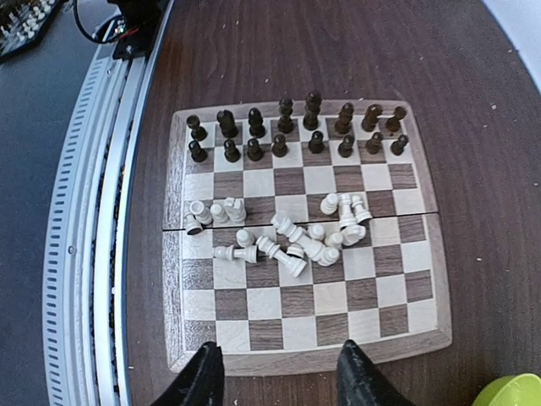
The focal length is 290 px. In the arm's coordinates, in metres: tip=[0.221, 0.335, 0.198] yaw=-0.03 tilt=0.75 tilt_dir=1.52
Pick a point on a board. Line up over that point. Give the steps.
Board: at (276, 323)
Spot straight below the gripper: (276, 320)
Error right in the picture ≈ 0.000 m
Error up in the picture ≈ -0.003 m
Picture right, in the arm's axes = (cos(yaw), sin(yaw)) = (cos(-0.03), sin(-0.03)) = (1.000, -0.030)
Picture up, in the arm's axes = (-sin(yaw), cos(yaw)) = (0.030, 1.000)
Move = error right · picture right + error up · picture up = 0.000 · (1.000, -0.030) + (-0.003) · (0.030, 1.000) = (0.000, -0.003) m
Goal = tip + move = (0.221, 0.335) + (0.000, -0.003) = (0.221, 0.332) m
Length of the move = √(0.000² + (-0.003)²) = 0.003 m
Lined up to begin with (within 0.02 m)? 0.003 < 0.02, so yes
